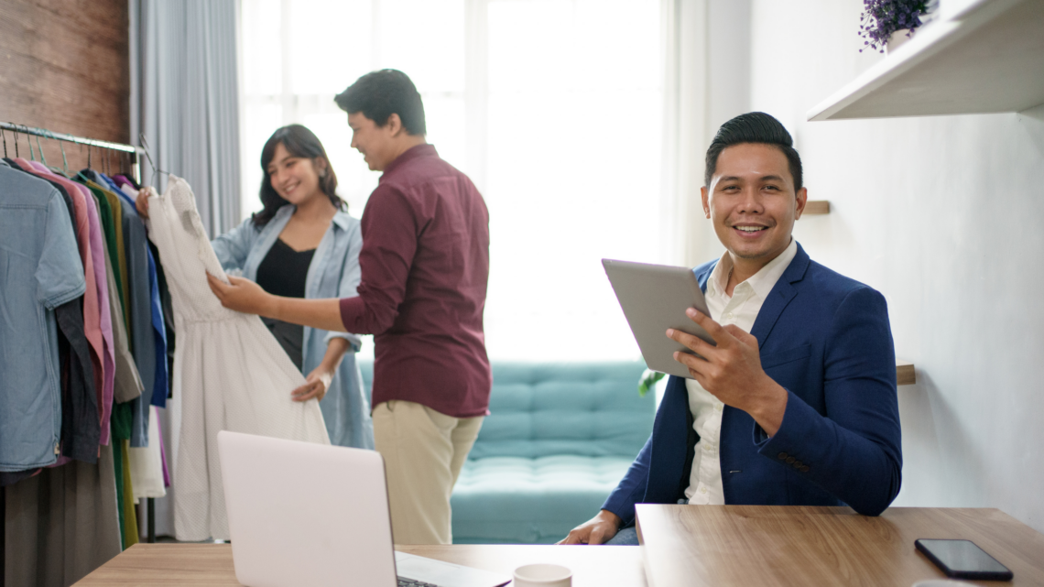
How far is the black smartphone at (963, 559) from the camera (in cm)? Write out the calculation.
Opposite edges: (914, 542), (1012, 577)
True size across the view ~ 12.7 cm
Size in pixels = sqrt((1012 - 914)**2 + (577 - 542)**2) = 104 px
Focal length ~ 730 px
Distance from the camera = focal length * true size / size in pixels = 730 * 12.7 / 104 = 89.1 cm
